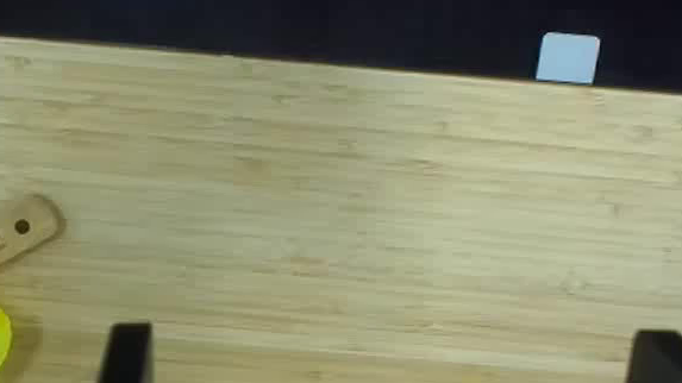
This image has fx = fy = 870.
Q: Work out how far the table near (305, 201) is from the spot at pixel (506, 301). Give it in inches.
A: 4.8 in
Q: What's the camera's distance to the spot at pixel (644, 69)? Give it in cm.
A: 143.0 cm
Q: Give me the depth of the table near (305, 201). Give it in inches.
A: 17.8 in
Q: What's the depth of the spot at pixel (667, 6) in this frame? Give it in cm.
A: 140.8 cm
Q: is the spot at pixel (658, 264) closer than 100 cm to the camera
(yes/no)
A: yes
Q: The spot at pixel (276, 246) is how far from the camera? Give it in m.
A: 0.457 m
